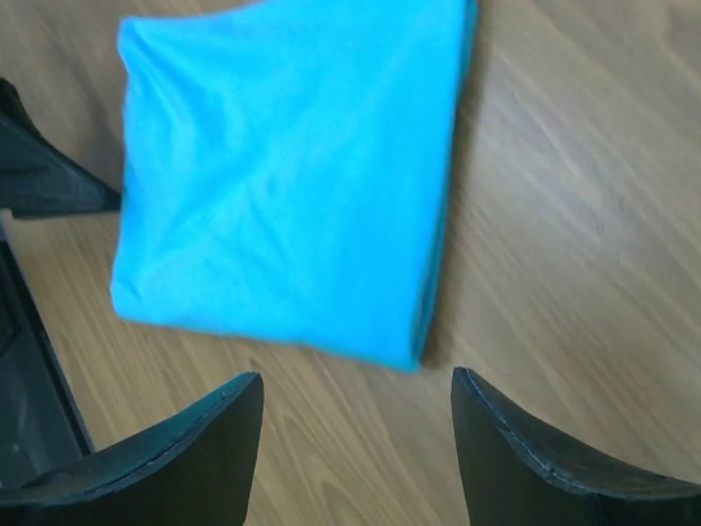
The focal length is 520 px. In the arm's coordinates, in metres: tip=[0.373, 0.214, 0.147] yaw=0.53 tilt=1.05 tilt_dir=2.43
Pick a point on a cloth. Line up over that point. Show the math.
Cloth: at (288, 122)
Where the gripper would land: (483, 371)
Error right in the image ≈ -0.101 m
Error up in the image ≈ 0.140 m
Image right, in the arm's axes = (cos(yaw), sin(yaw)) = (cos(0.53), sin(0.53)) = (0.863, 0.506)
Image up, in the arm's axes = (-sin(yaw), cos(yaw)) = (-0.506, 0.863)
Move = error right * image right + error up * image up = -0.101 * (0.863, 0.506) + 0.140 * (-0.506, 0.863) = (-0.158, 0.070) m
Target = tip + move = (0.373, 0.214) + (-0.158, 0.070) = (0.215, 0.284) m
Length of the move = sqrt((-0.158)^2 + 0.070^2) = 0.173 m
Already lined up (within 0.02 m)? 0.173 >= 0.02, so no
